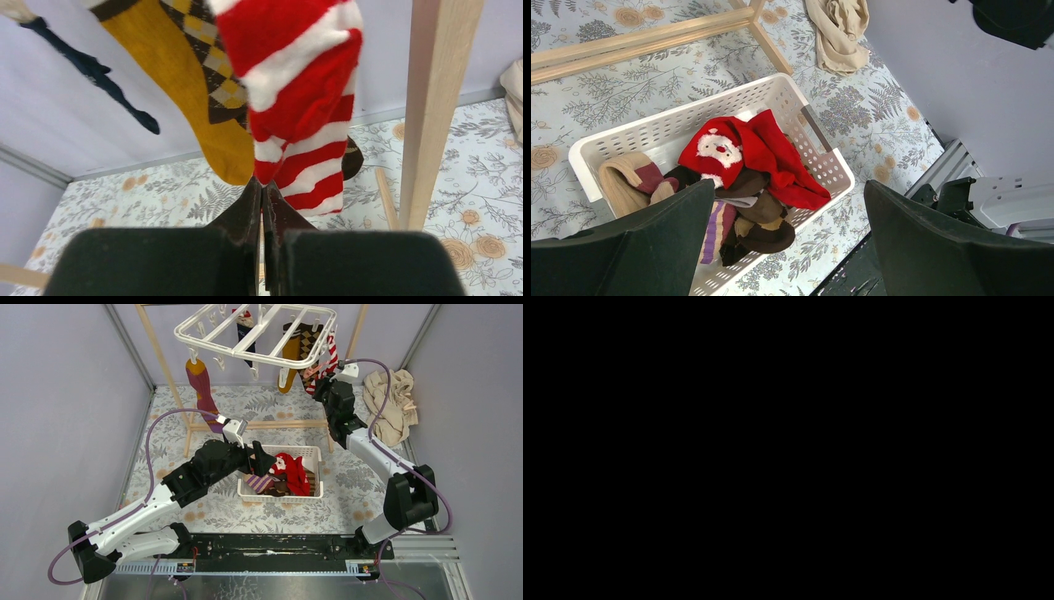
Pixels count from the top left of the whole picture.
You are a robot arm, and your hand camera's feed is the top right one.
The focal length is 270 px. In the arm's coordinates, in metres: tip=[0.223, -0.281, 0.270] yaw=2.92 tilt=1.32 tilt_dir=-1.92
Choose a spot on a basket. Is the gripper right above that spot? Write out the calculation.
Basket: pixel (654, 133)
Where the gripper would land: (718, 228)
Gap right in the picture ≈ -0.091 m
Gap up in the picture ≈ 0.113 m
Picture right, in the arm's axes = (cos(yaw), sin(yaw)) = (cos(2.92), sin(2.92)) = (-0.976, 0.220)
Picture up, in the arm's axes = (-sin(yaw), cos(yaw)) = (-0.220, -0.976)
Move = gap right × picture right + gap up × picture up = -0.091 × (-0.976, 0.220) + 0.113 × (-0.220, -0.976) = (0.064, -0.130) m
Goal = tip + move = (0.223, -0.281) + (0.064, -0.130) = (0.287, -0.411) m
Length of the move = √(0.064² + (-0.130)²) = 0.145 m
Lined up (within 0.02 m)? 0.145 ≥ 0.02, so no
